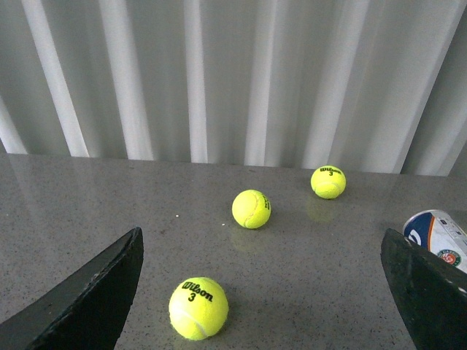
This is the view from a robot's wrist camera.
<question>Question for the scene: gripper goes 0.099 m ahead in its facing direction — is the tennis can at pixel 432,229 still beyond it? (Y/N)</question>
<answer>Y.</answer>
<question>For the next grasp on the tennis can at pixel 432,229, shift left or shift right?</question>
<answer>Right.</answer>
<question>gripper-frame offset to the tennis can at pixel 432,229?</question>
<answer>0.263 m to the right, 0.186 m down and 0.228 m forward.</answer>
